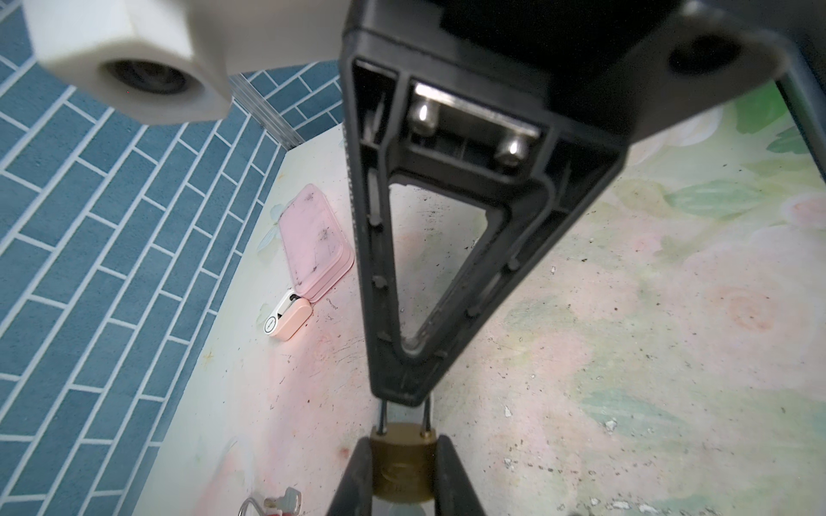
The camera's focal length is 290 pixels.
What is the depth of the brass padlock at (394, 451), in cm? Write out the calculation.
Physical span ≈ 1.9 cm
Edge pixels: (372, 453), (435, 450)
Apparent span = sqrt((435 - 372)^2 + (453 - 450)^2) = 63 px
Depth = focal length * physical span / apparent span = 290 * 1.9 / 63 = 8.7 cm
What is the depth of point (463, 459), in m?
0.220
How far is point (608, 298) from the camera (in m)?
0.212
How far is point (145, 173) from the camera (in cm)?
48.8
